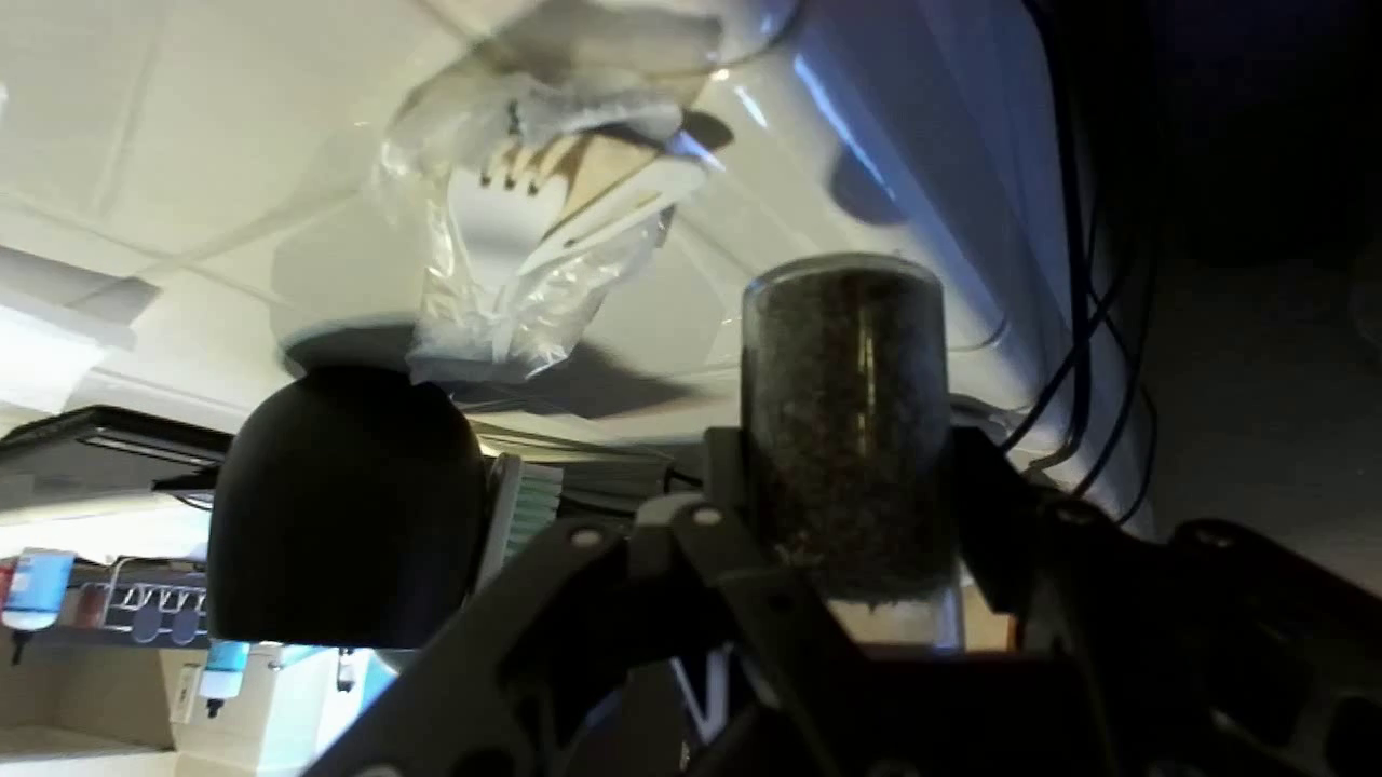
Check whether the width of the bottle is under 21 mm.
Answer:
no
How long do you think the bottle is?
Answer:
63 mm
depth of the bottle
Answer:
145 mm
